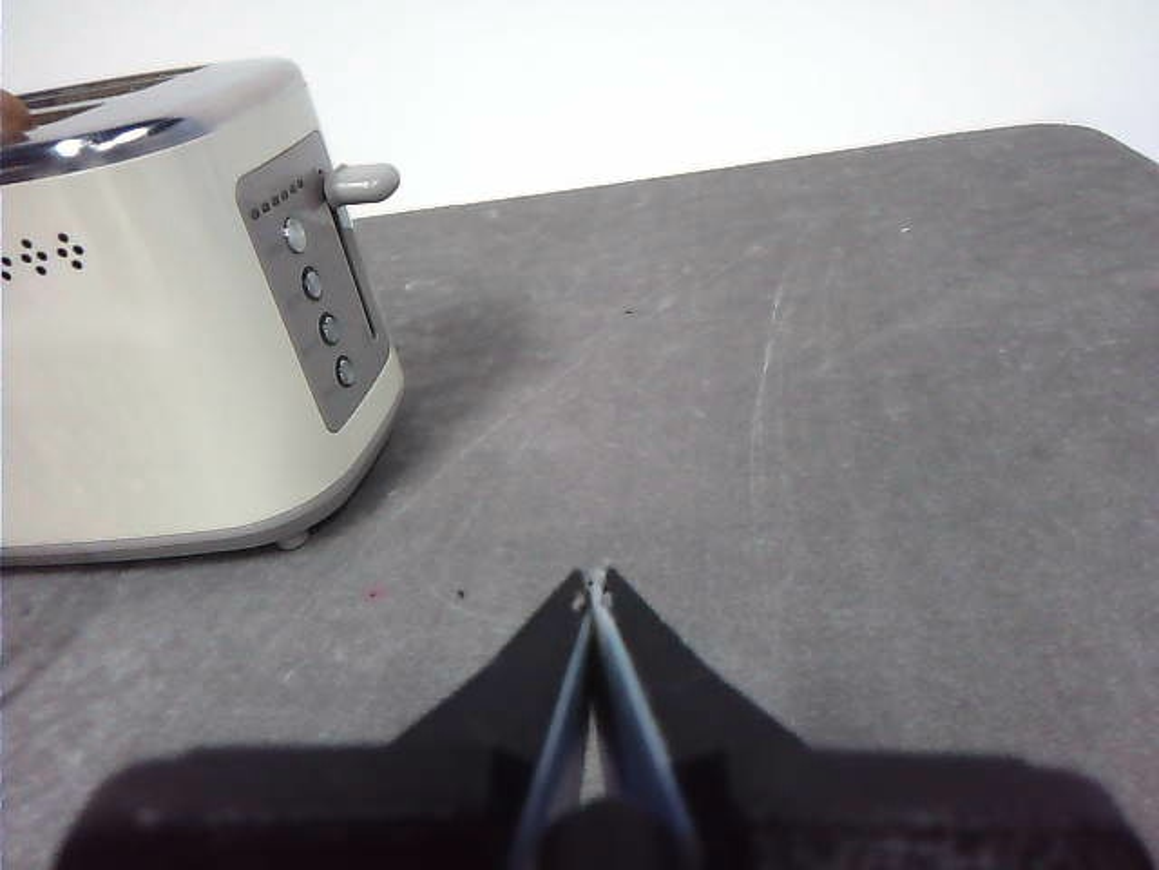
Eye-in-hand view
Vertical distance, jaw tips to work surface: 13 centimeters
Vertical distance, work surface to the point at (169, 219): 15 centimeters
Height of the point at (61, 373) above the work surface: 11 centimeters
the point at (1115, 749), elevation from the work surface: 0 centimeters
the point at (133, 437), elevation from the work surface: 7 centimeters
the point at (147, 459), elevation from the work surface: 6 centimeters
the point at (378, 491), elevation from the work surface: 0 centimeters
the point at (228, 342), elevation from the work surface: 10 centimeters
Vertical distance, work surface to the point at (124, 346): 11 centimeters
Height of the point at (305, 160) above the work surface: 15 centimeters
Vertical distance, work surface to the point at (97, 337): 12 centimeters
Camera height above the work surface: 22 centimeters
